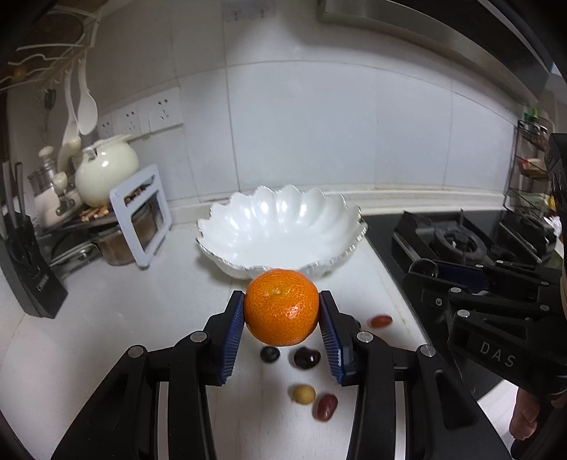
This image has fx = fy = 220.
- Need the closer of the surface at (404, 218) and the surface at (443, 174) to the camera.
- the surface at (404, 218)
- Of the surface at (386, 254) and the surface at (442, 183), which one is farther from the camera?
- the surface at (442, 183)
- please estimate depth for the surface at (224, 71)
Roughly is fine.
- 0.34 m
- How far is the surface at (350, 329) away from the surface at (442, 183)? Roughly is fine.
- 0.66 m
